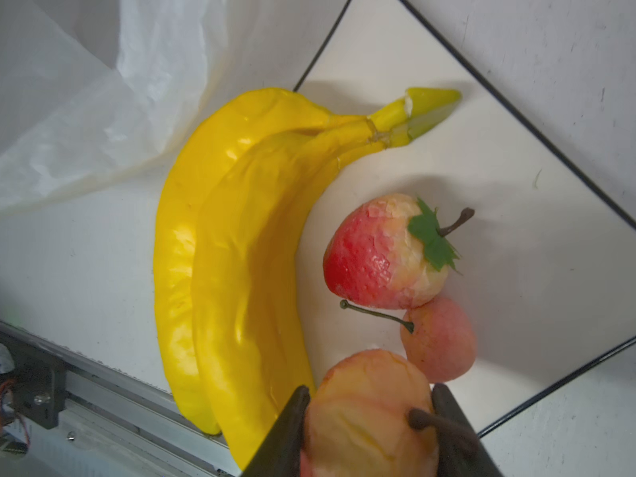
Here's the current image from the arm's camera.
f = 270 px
### camera to the plated strawberry at x=386, y=251 distance pls
Use a full sentence.
From the lens, the plated strawberry at x=386, y=251 is about 11.2 centimeters away.

### Length of the straight line joining the plated strawberry at x=386, y=251 and point x=134, y=445? Use a full sentence.
The plated strawberry at x=386, y=251 and point x=134, y=445 are 30.0 centimeters apart.

### Need depth of the round peach fruit at x=439, y=341 from the camera. Use a full sentence.
Relative to the camera, the round peach fruit at x=439, y=341 sits at a depth of 11.6 centimeters.

### depth check: point x=58, y=227 vs point x=431, y=189, which is farther
Use a full sentence.
Checking point x=58, y=227 against point x=431, y=189, the farther from the camera turns out to be point x=58, y=227.

### When you look at this picture and think about how far things are from the camera, which would you say is nearer, point x=148, y=312 or point x=36, y=380? Use a full sentence.
Of point x=148, y=312 and point x=36, y=380, the lower depth value goes to point x=148, y=312.

### Please report the distance between the lens and point x=128, y=402. Use a full sentence.
By my estimate, point x=128, y=402 is 26.6 centimeters from the camera.

